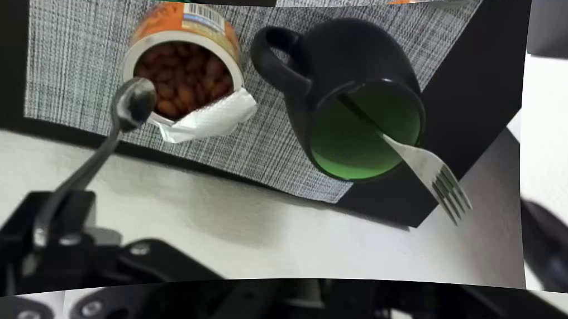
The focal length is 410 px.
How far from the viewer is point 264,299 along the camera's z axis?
0.099 m

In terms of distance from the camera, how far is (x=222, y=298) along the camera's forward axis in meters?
0.097

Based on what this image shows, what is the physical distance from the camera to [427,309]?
0.093 meters

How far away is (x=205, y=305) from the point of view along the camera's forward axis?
0.097 meters

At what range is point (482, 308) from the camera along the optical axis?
0.085 meters

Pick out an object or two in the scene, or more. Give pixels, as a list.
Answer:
- fork (429,174)
- spoon (126,117)

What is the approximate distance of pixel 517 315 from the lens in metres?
0.083

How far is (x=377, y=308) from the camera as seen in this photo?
0.087 metres
